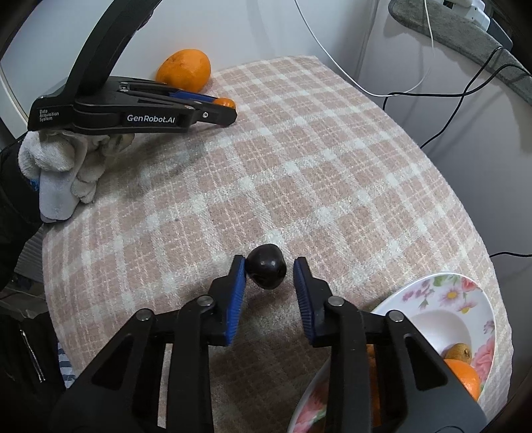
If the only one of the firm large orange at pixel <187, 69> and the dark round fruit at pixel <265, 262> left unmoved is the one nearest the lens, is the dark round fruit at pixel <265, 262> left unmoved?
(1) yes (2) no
1
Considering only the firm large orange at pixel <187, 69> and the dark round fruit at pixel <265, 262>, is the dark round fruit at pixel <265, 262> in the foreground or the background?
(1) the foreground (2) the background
1
